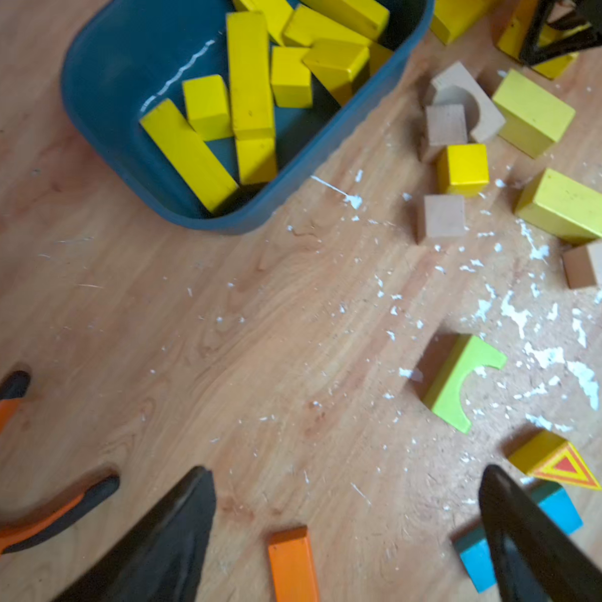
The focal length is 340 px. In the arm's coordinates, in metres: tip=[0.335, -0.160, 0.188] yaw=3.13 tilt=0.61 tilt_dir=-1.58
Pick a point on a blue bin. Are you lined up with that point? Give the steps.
Blue bin: pixel (129, 51)
Spot straight below the gripper: (344, 392)
Gap right in the picture ≈ -0.156 m
Gap up in the picture ≈ 0.235 m
Picture right, in the arm's axes = (cos(yaw), sin(yaw)) = (cos(3.13), sin(3.13)) = (-1.000, 0.012)
Picture up, in the arm's axes = (-sin(yaw), cos(yaw)) = (-0.012, -1.000)
Move = gap right × picture right + gap up × picture up = -0.156 × (-1.000, 0.012) + 0.235 × (-0.012, -1.000) = (0.153, -0.237) m
Target = tip + move = (0.335, -0.160) + (0.153, -0.237) = (0.488, -0.397) m
Length of the move = √(0.153² + (-0.237)²) = 0.282 m
Lined up (within 0.02 m)? 0.282 ≥ 0.02, so no
